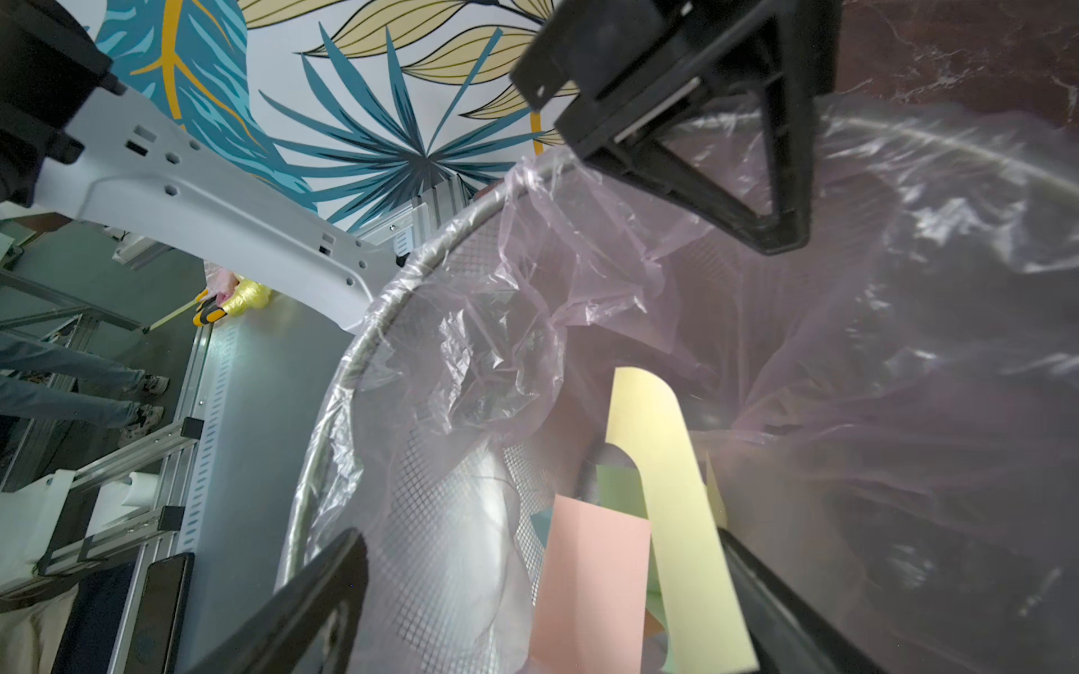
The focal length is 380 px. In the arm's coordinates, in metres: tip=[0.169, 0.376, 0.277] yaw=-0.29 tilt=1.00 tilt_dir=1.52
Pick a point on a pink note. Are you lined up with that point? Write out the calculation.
Pink note: at (590, 584)
Where the gripper would land if lowered vertically: (613, 548)
Gap right in the picture ~ -0.012 m
Gap up in the picture ~ -0.015 m
Picture right, in the arm's axes = (cos(yaw), sin(yaw)) = (cos(-0.29), sin(-0.29)) = (0.958, -0.286)
Picture up, in the arm's axes = (-sin(yaw), cos(yaw)) = (0.286, 0.958)
Move = gap right * picture right + gap up * picture up = -0.012 * (0.958, -0.286) + (-0.015) * (0.286, 0.958) = (-0.016, -0.011) m
Target = tip + move = (0.169, 0.376) + (-0.016, -0.011) = (0.153, 0.365) m
Length of the move = sqrt((-0.016)**2 + (-0.011)**2) = 0.019 m
Lined up (within 0.02 m)? 0.019 < 0.02, so yes
